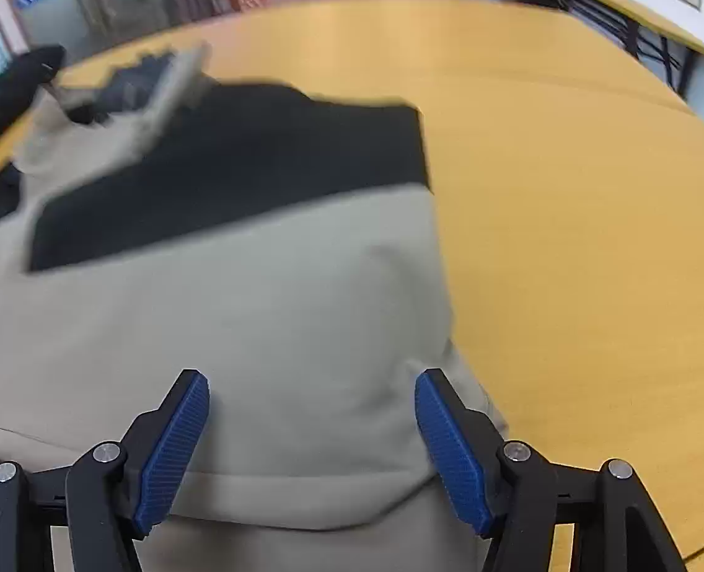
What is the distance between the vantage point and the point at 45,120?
0.941 feet

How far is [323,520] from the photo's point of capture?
0.105m

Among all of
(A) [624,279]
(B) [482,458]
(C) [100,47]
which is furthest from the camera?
(C) [100,47]

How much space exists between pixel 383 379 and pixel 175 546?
0.097m

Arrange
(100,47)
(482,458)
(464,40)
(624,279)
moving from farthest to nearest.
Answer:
(100,47)
(464,40)
(624,279)
(482,458)

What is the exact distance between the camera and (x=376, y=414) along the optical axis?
122mm

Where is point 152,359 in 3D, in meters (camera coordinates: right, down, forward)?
(-0.081, 0.031, 0.140)

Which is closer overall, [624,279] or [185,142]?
[624,279]

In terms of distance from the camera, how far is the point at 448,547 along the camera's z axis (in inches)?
3.93

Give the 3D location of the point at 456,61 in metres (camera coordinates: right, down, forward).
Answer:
(0.115, -0.233, 0.342)

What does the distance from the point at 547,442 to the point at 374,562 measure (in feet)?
0.266

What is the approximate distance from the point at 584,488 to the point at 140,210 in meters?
0.241

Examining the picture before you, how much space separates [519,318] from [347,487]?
0.107 meters

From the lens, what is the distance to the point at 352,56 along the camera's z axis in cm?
36.0

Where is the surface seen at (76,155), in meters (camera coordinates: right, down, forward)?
(-0.242, -0.118, 0.262)

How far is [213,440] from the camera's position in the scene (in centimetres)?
11.9

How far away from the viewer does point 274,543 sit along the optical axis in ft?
0.339

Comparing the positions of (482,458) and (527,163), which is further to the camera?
(527,163)

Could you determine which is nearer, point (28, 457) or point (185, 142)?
point (28, 457)

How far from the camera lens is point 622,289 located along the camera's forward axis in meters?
0.169

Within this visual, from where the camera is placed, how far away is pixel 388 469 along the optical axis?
0.113 m

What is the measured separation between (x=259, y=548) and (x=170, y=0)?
190.51 inches

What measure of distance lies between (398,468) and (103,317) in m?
0.147
